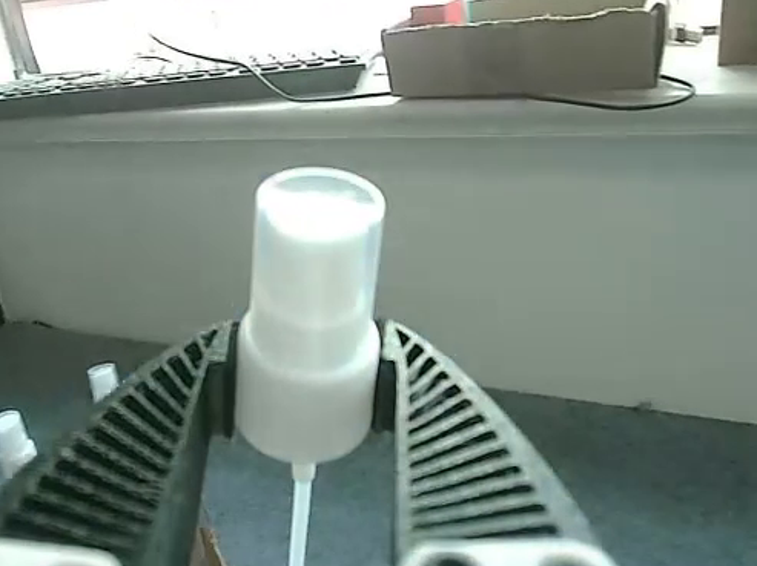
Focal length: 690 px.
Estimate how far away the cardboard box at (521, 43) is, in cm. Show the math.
Actual size ≈ 17.7 cm
Opposite edges: (383, 55), (666, 31)
Apparent size = √((666 − 383)² + (55 − 31)²) = 284 px
Depth = focal length × actual size / apparent size = 690 × 17.7 / 284 = 43.0 cm
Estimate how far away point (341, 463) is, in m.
0.545
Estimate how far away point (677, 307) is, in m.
0.507
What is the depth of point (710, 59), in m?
0.473
